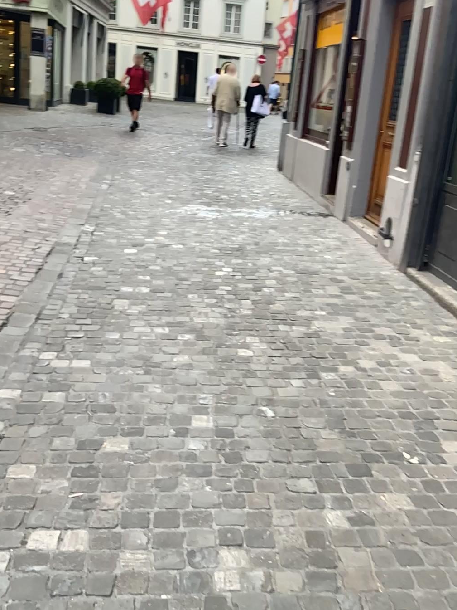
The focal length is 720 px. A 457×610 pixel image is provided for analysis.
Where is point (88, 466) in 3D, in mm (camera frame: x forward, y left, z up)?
(2667, 510, -590)

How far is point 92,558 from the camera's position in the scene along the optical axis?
2.17 meters

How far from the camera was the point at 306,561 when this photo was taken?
2.21 meters

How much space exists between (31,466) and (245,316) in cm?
201

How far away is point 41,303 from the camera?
4.40 m

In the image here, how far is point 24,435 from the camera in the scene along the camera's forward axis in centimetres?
287

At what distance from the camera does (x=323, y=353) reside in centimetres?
391

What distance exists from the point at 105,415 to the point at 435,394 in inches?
62.4

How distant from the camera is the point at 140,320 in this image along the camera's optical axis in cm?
425

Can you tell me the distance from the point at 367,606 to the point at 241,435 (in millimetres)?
1057

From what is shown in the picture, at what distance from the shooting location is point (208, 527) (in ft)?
7.71

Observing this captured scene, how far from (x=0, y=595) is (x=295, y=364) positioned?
2067 millimetres

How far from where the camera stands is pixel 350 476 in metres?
2.72

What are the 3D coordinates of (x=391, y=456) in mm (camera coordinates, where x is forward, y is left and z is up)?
(2888, -655, -609)

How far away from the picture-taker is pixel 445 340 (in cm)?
423

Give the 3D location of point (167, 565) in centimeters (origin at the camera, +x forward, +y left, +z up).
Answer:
(215, 18, -77)
